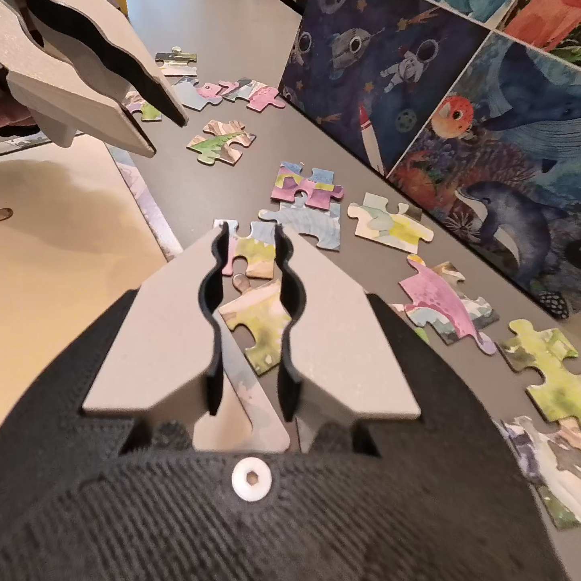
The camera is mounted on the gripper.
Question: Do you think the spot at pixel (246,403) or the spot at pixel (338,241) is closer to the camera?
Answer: spot at pixel (246,403)

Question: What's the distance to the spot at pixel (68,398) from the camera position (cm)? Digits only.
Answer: 6.3

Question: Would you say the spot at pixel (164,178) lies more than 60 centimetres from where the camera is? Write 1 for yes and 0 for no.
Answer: 0

